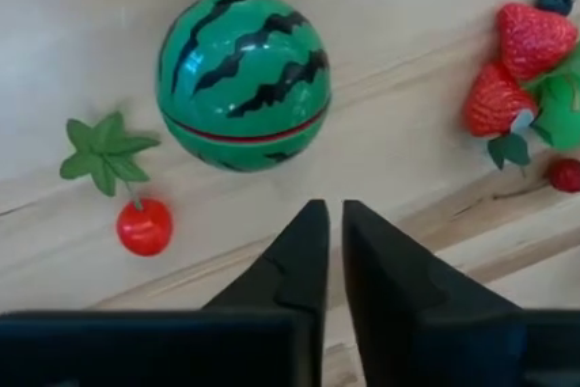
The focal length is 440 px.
If this were one lens of a stereo pair, which would show the larger disparity between left and right images: the small red cherry tomato at pixel (144, 226) or the dark-striped green toy watermelon ball?
The dark-striped green toy watermelon ball.
If y counts upward from the bottom of the image, does min(y of the small red cherry tomato at pixel (144, 226), y of the dark-striped green toy watermelon ball) equal the y of the small red cherry tomato at pixel (144, 226)?
Yes.
If a divider were set up midway between the small red cherry tomato at pixel (144, 226) and the dark-striped green toy watermelon ball, which compartment would the small red cherry tomato at pixel (144, 226) end up in, from the camera's view: right or left?
Left.
Adding atmospheric haze in post, where far objects fade toward gray, which of the small red cherry tomato at pixel (144, 226) or the dark-striped green toy watermelon ball would keep more of its original color?
The dark-striped green toy watermelon ball.
In a horizontally flipped copy of this photo, which side would the dark-striped green toy watermelon ball be on compared with the small red cherry tomato at pixel (144, 226), right or left?
Left.
Treating the image as a 2D array with row 0 at the bottom, is the small red cherry tomato at pixel (144, 226) in a lower-numbered row than the dark-striped green toy watermelon ball?
Yes.
